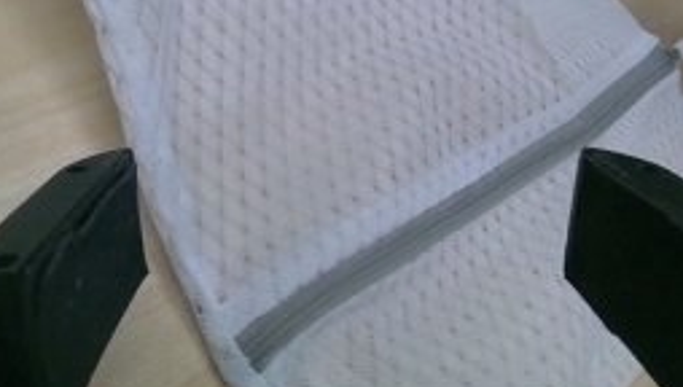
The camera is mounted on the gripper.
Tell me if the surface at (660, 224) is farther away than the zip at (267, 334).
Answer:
no
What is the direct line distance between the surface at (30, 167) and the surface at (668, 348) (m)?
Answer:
It's about 0.12 m.
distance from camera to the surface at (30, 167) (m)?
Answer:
Somewhere near 0.13 m.
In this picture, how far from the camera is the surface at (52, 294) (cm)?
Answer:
About 6 cm.
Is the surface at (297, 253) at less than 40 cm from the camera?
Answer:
yes
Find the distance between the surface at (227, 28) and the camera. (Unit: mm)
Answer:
162 mm from the camera.
